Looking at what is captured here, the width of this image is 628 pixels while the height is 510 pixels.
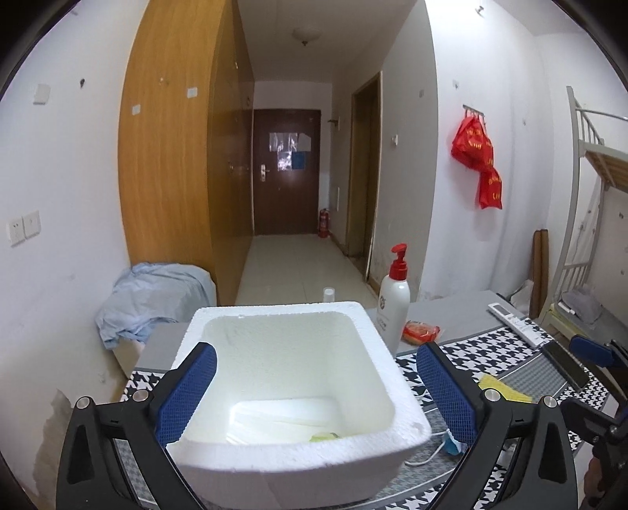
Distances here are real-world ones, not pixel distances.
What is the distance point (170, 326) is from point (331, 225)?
333.7 centimetres

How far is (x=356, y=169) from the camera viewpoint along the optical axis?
2559 millimetres

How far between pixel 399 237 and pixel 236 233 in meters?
1.436

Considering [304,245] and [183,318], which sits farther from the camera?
[304,245]

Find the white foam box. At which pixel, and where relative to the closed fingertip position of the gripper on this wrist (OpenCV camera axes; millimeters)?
(274, 310), offset (-42, 4, 114)

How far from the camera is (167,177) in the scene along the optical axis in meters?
1.056

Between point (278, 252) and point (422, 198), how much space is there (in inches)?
83.29

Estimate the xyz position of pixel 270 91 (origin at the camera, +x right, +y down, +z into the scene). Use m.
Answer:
(-0.704, -2.801, 2.905)

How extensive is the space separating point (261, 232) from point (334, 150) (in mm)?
1718

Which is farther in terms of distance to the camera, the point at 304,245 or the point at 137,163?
the point at 304,245

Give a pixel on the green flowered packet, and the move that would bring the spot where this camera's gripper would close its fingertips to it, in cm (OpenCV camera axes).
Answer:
(324, 436), offset (1.0, 15.9, 10.9)

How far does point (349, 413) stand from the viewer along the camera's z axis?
0.237 meters

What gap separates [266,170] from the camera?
3.421m

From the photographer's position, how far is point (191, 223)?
3.899ft

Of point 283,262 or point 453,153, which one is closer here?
point 453,153

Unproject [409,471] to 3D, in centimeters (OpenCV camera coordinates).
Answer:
(11.3, 23.9, 20.1)

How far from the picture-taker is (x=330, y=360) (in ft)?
0.879

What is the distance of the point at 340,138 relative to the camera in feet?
9.362

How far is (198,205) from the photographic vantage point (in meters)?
1.159
